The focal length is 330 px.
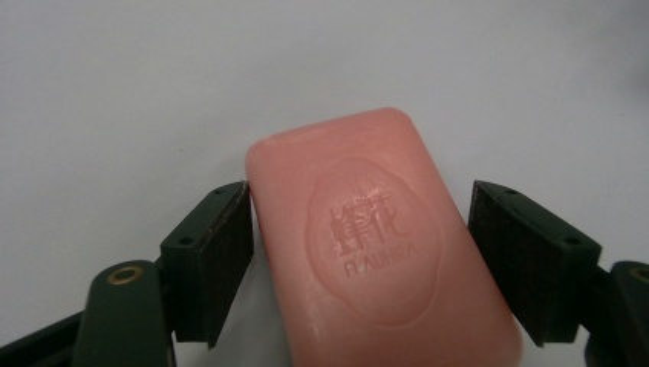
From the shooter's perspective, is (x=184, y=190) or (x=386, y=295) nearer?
(x=386, y=295)

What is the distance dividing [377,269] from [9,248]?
12.0cm

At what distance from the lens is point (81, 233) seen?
11.2 cm

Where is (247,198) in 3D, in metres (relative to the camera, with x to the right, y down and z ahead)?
(-0.020, 0.004, 0.088)

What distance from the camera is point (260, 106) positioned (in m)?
0.135

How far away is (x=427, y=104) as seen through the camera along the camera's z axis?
0.136 meters

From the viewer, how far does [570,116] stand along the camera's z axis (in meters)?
0.134

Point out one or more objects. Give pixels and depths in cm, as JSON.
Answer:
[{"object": "soap bar", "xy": [375, 236], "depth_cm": 8.6}]

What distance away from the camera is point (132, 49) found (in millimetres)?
147

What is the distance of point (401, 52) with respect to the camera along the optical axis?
148 millimetres

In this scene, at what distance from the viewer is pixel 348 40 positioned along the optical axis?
5.95 inches

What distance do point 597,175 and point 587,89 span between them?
0.138 feet

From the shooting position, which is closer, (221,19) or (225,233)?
(225,233)

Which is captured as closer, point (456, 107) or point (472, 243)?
point (472, 243)

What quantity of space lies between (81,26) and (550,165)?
0.211m

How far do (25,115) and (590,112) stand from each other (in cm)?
22.9

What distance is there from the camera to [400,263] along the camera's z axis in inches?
3.28

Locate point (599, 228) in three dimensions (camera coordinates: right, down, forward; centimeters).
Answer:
(9.5, 1.6, 11.4)
